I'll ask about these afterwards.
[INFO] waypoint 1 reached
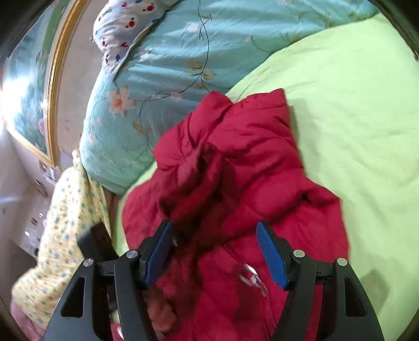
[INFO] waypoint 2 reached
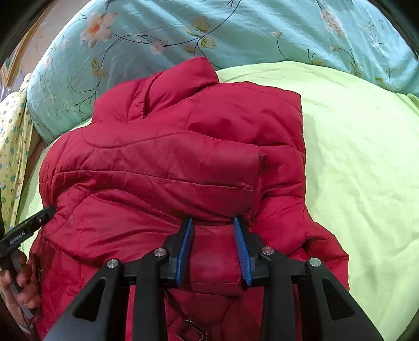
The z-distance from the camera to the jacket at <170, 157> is 10.2 centimetres.
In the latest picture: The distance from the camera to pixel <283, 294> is 4.7 centimetres.
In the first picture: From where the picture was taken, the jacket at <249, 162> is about 20.1 centimetres away.
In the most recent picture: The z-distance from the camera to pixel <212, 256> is 8.7 centimetres.
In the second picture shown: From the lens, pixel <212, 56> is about 25.9 centimetres away.
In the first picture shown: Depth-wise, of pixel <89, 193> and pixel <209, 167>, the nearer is pixel <209, 167>.
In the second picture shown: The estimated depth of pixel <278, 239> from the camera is 9.0 centimetres.
